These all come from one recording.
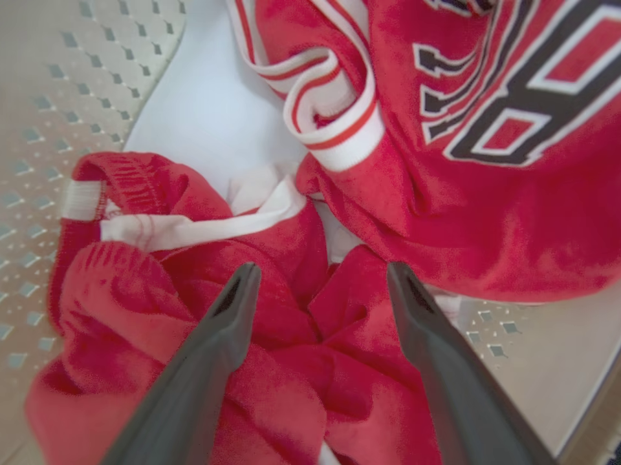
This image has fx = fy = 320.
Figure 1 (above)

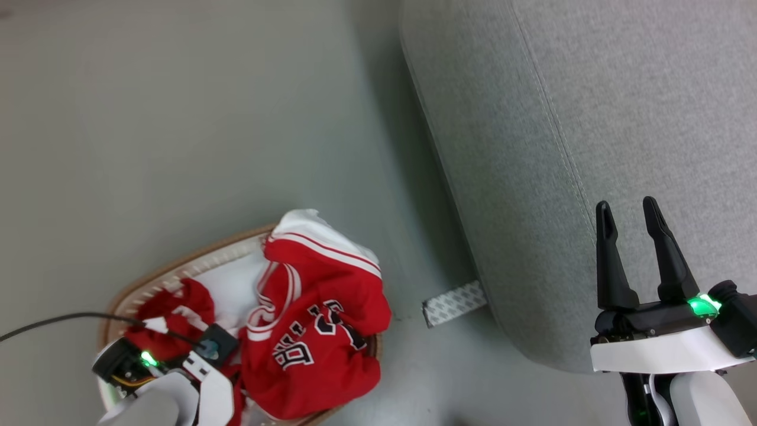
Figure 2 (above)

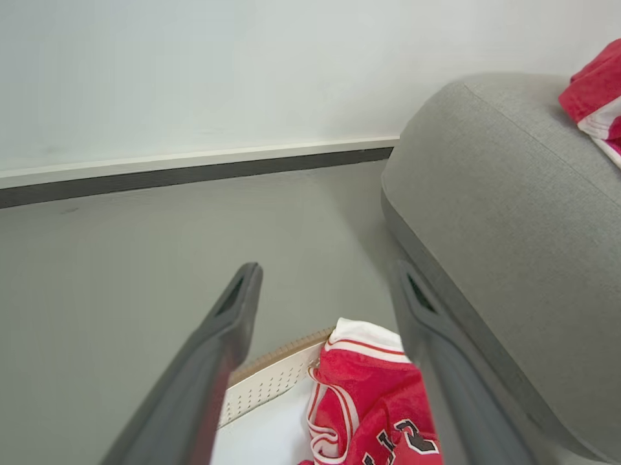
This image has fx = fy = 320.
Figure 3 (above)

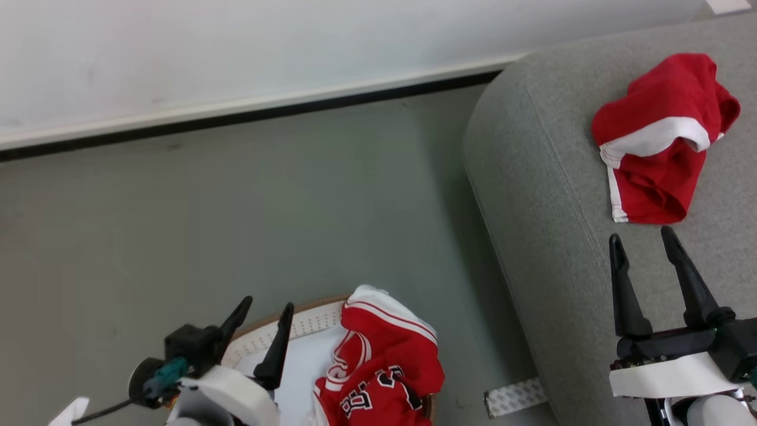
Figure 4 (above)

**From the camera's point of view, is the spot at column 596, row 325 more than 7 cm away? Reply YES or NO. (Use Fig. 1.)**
YES

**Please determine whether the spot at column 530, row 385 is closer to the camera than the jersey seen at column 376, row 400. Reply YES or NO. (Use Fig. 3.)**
NO

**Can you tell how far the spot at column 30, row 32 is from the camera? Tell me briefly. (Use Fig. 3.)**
39.3 cm, roughly.

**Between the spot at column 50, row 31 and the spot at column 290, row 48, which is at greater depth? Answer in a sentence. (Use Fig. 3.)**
I'd go with the spot at column 290, row 48.

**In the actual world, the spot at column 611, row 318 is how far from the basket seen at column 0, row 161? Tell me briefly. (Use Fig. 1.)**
Around 22.7 cm.

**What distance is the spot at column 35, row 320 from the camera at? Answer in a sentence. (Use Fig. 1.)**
I'd say 13.1 cm.

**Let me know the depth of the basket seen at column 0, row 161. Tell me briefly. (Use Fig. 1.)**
11.3 cm or so.

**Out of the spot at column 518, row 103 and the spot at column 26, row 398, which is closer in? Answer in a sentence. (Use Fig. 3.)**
It's the spot at column 26, row 398.

